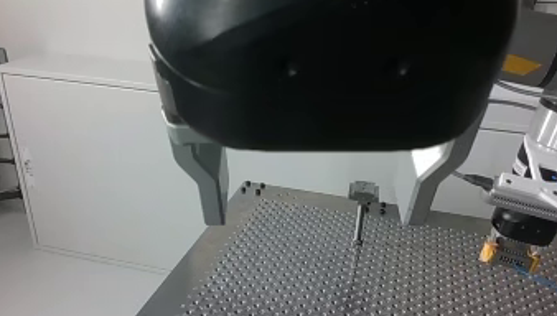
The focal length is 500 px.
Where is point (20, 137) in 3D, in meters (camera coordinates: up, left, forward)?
(0.068, 0.868, 1.698)

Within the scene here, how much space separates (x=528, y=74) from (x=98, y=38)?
152.6 cm

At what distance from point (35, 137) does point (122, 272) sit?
56.2 centimetres

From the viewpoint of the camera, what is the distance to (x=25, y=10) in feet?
5.780

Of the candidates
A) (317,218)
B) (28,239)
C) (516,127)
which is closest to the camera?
(317,218)

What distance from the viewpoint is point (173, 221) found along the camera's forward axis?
169.9 cm

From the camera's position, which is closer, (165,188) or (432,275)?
(432,275)

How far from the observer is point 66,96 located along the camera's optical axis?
1.591 m

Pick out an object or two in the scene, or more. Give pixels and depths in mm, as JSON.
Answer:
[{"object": "white cabinet", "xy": [88, 173], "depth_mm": 1695}, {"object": "clip", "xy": [360, 211], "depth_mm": 798}]

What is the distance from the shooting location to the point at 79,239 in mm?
1834

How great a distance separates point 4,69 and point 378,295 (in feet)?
4.745

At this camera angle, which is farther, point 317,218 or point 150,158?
point 150,158

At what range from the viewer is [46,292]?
5.608 feet

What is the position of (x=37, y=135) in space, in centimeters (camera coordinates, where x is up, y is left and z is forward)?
(7.3, 80.3, 168.0)

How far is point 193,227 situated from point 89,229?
0.409m

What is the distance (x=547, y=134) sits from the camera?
54.8 cm

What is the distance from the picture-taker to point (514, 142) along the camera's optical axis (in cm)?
129.7

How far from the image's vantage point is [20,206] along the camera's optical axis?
87.94 inches
